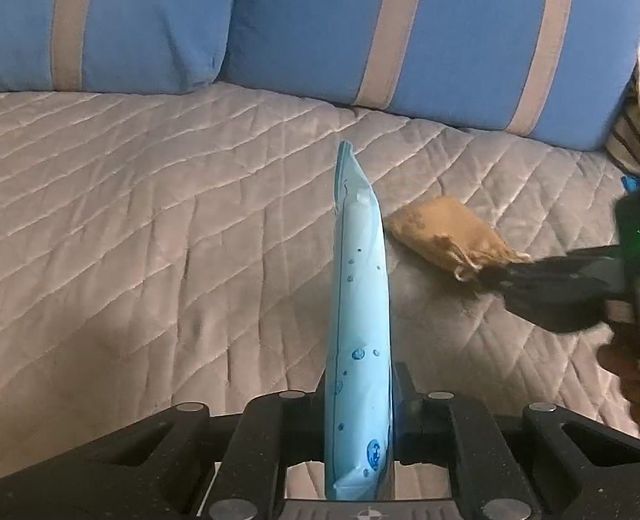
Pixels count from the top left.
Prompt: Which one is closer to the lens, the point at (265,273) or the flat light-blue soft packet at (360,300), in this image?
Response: The flat light-blue soft packet at (360,300).

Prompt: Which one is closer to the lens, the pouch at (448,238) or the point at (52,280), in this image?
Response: The point at (52,280).

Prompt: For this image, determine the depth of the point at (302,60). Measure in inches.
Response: 21.1 in.

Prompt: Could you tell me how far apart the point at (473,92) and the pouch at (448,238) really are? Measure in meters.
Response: 0.280 m.

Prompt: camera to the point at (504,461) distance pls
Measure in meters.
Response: 0.069 m.

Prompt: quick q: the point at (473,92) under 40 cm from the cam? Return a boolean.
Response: False

